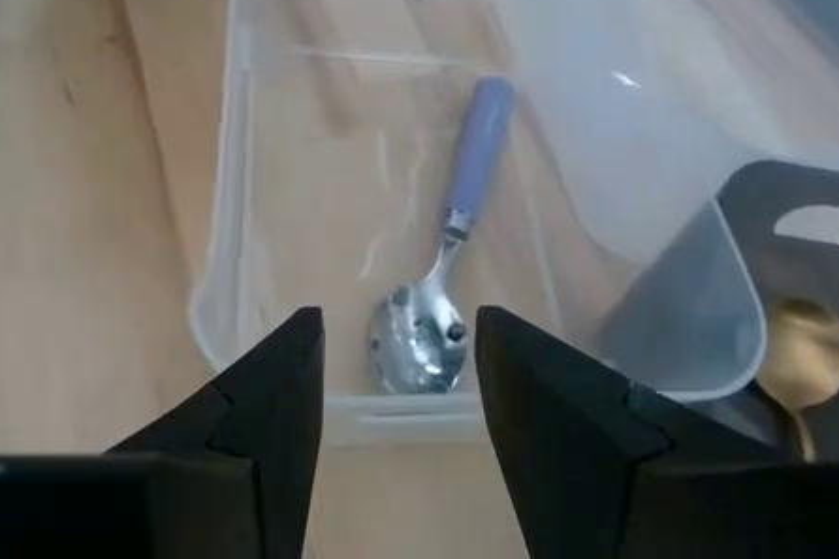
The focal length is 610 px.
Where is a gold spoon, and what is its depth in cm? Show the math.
Position in the image: (804, 371)
Edges: (796, 431), (815, 303)
Span in the image = √((815 - 796)² + (431 - 303)²) = 129 px
True span ≈ 4.8 cm
Depth = focal length · true span / span in the image = 610 · 4.8 / 129 = 22.7 cm
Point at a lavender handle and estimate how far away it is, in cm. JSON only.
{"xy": [491, 106], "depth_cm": 27.5}
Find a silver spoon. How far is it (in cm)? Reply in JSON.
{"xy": [416, 326], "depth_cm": 21.1}
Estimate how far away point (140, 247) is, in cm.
22.2
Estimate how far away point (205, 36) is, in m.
0.282
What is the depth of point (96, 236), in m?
0.222
